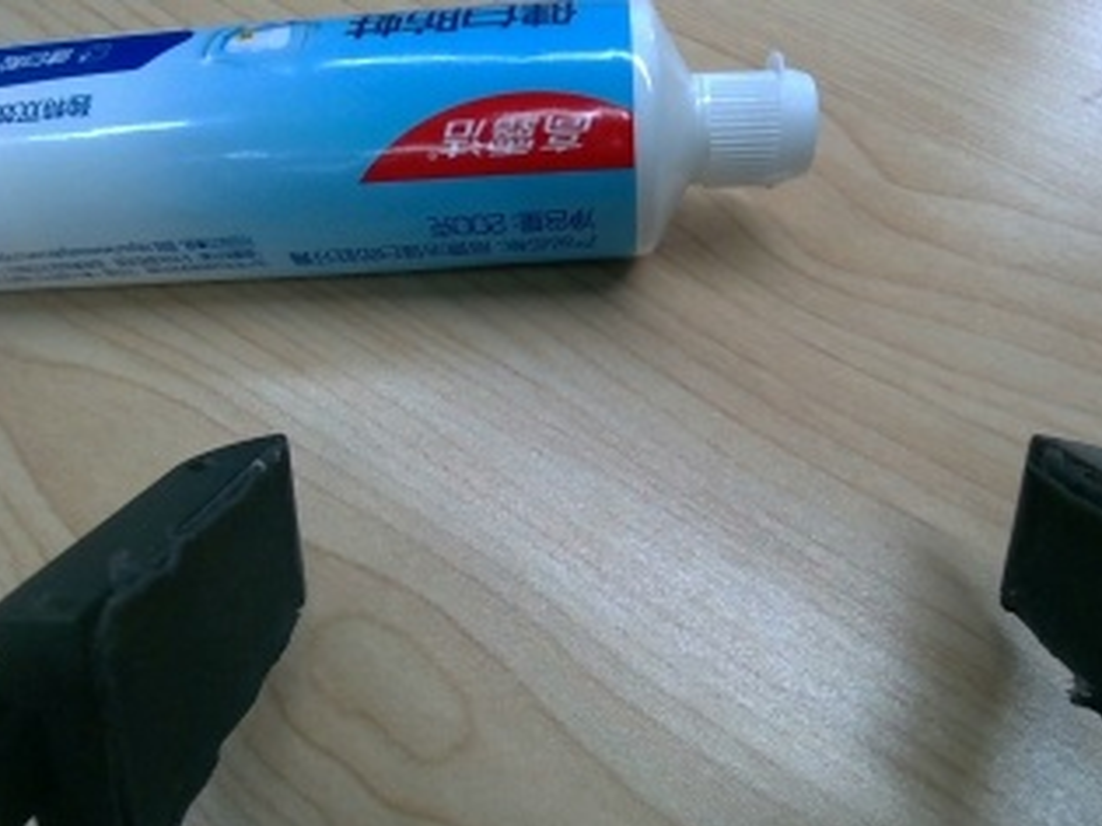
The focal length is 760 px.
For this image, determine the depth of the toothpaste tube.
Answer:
0.105 metres
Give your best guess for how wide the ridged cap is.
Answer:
0.018 metres
